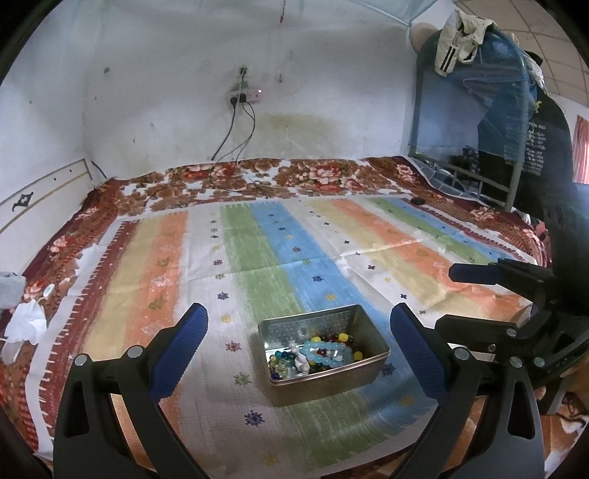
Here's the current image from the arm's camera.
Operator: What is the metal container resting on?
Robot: A striped cloth.
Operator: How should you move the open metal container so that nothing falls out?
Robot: Keep it level and move slowly.
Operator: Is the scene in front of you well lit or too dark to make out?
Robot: Well lit and easy to make out.
Operator: Guess how far the striped cloth seen at (258,258) is from the lens. Reply in plain English.
Robot: Its depth is about 50.9 cm.
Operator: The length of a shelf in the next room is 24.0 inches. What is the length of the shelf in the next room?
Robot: The shelf in the next room is 24.0 inches long.
